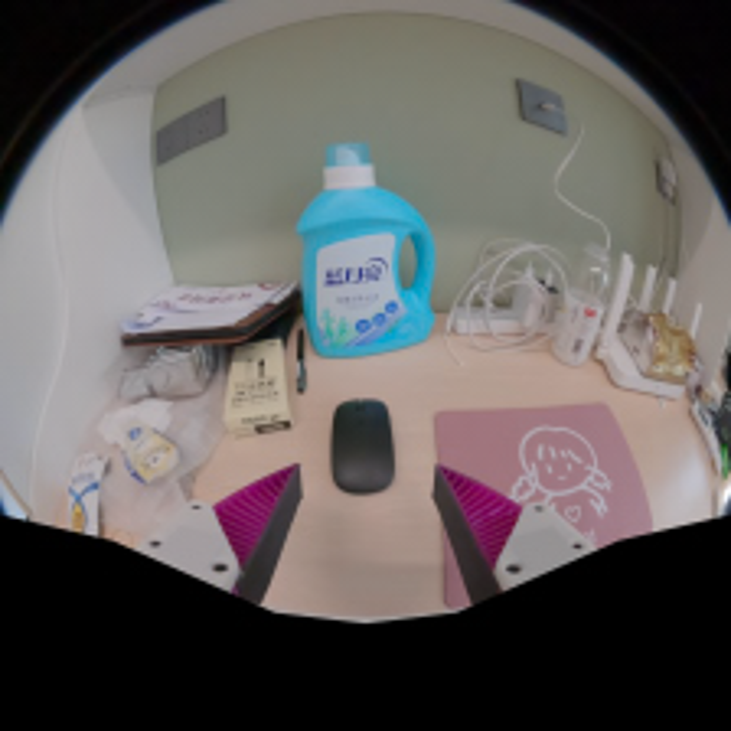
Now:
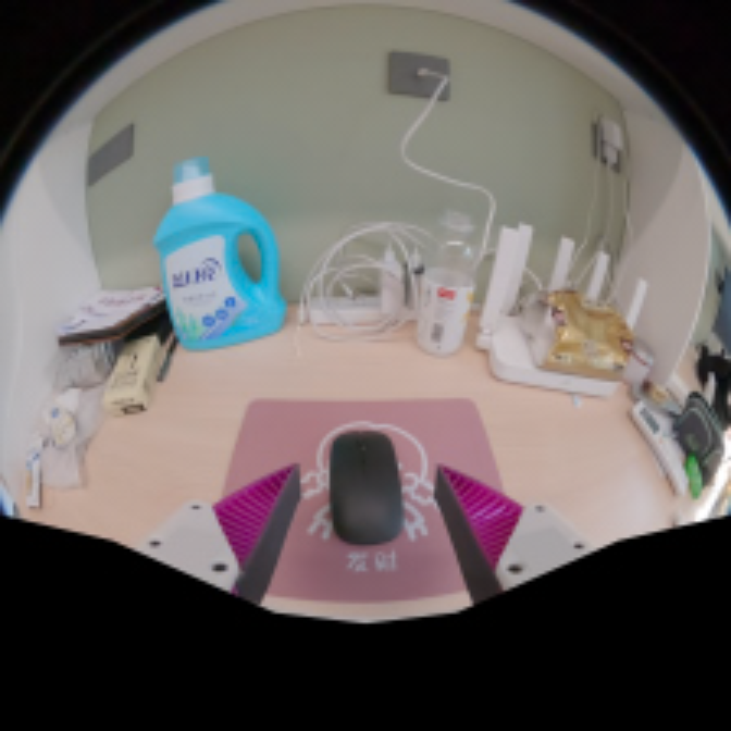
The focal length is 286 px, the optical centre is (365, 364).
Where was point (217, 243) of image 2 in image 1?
[386, 241]
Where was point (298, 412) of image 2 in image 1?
[488, 422]
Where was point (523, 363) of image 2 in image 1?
[633, 372]
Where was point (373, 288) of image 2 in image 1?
[504, 302]
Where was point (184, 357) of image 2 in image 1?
[319, 365]
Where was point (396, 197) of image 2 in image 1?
[530, 217]
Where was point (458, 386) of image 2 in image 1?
[594, 393]
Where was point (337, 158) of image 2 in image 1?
[482, 172]
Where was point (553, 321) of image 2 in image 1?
[653, 338]
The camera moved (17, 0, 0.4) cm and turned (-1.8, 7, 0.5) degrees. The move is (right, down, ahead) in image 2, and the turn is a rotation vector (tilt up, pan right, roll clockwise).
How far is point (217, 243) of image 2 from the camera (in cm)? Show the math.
In image 1: (386, 241)
Lens distortion: too large to triangulate
Estimated depth: about 29.7 cm
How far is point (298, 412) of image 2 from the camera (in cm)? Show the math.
In image 1: (488, 422)
Lens distortion: too large to triangulate
Estimated depth: about 30.0 cm
